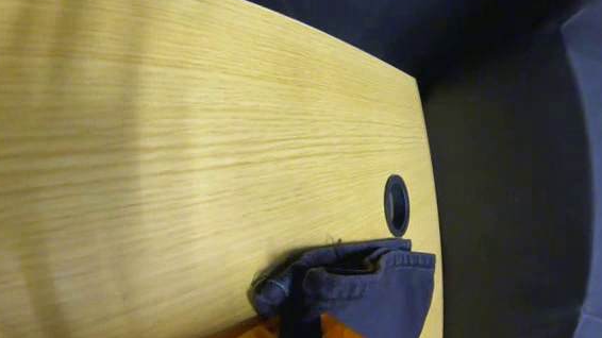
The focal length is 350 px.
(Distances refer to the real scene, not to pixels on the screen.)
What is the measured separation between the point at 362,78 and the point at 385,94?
0.05 metres

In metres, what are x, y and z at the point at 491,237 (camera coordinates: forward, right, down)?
(0.343, 0.222, 0.088)

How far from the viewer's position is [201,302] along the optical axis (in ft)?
0.40

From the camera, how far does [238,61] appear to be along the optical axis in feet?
0.52

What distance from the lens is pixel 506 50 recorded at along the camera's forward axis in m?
0.32

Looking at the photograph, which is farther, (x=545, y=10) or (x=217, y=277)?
(x=545, y=10)

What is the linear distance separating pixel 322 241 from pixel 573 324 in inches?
13.45

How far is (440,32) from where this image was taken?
37.6 cm

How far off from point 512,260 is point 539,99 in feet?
0.68

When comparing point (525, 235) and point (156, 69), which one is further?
point (525, 235)

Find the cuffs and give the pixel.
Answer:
(364, 285)

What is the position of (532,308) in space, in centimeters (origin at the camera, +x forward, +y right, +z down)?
(29.7, 26.9, 18.1)

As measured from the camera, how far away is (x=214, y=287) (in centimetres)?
12.9

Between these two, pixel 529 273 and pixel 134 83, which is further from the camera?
pixel 529 273

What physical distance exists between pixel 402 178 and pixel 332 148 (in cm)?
12.0

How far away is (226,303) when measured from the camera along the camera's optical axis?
13.2 centimetres

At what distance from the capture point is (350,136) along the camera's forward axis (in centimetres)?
24.0

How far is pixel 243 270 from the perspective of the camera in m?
0.14
